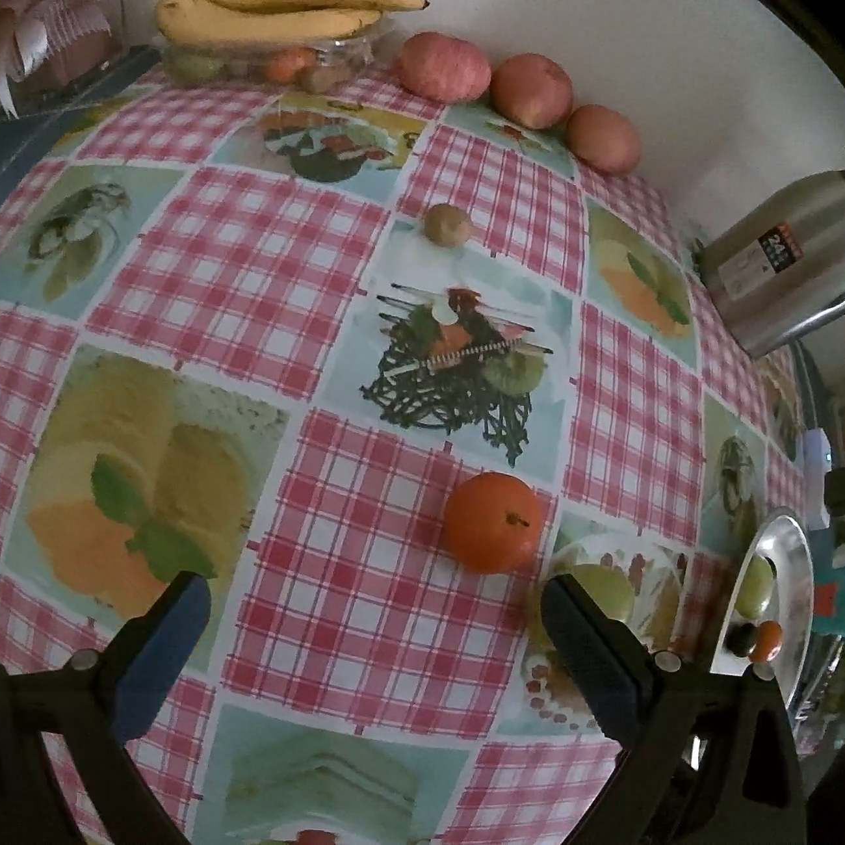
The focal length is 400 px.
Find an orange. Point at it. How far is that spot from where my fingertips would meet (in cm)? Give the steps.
Where the fingertips would meet: at (371, 561), depth ≈ 13.1 cm
Orange: at (493, 515), depth ≈ 14.0 cm
Ahead = object depth - fingertip depth = 14.0 - 13.1 = 0.9 cm
Right of the fingertips ≈ 4.4 cm
Down from the fingertips ≈ -1.4 cm
Distance = √(ahead² + right² + down²) = √(0.9² + 4.4² + (-1.4)²) = 4.7 cm
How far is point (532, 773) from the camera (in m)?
0.149
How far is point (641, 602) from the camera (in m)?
0.179
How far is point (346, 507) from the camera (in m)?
0.162
